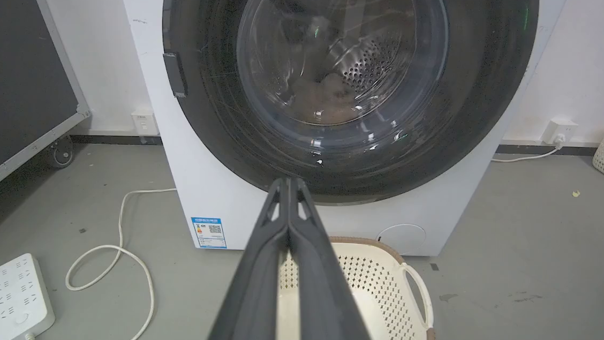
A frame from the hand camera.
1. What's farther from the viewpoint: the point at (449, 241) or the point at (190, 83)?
point at (449, 241)
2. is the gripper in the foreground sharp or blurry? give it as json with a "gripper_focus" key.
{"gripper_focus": "blurry"}
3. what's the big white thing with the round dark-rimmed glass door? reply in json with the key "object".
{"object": "front-loading washing machine"}
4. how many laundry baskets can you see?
there's just one laundry basket.
